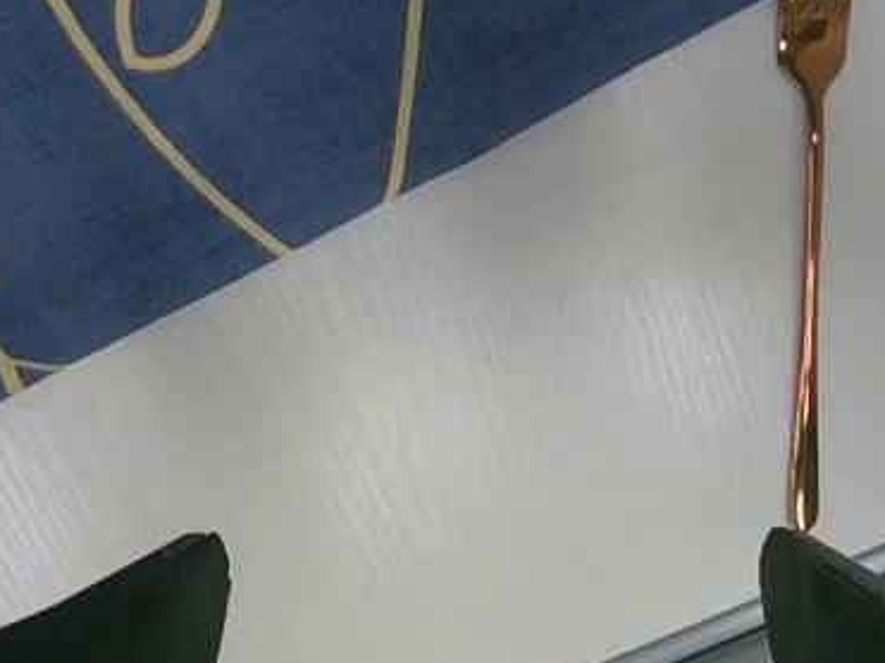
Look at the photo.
- Compared with the dark blue placemat at pixel column 3, row 132, is the gripper farther left?
A. No
B. Yes
- A
- Would 0.11 metres of travel straight ahead put the fingertips short of the dark blue placemat at pixel column 3, row 132?
A. No
B. Yes
- B
